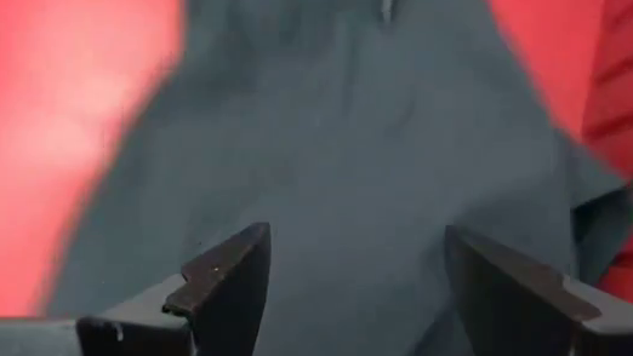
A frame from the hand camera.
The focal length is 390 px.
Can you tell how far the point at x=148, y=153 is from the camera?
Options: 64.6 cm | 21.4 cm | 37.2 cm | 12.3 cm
21.4 cm
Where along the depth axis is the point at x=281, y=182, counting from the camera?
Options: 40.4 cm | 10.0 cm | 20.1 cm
20.1 cm
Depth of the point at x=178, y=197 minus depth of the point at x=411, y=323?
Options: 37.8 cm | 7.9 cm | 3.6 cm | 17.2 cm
3.6 cm
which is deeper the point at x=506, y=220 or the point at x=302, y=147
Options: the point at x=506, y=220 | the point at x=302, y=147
the point at x=302, y=147
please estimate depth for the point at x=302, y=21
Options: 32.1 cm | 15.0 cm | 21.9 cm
21.9 cm
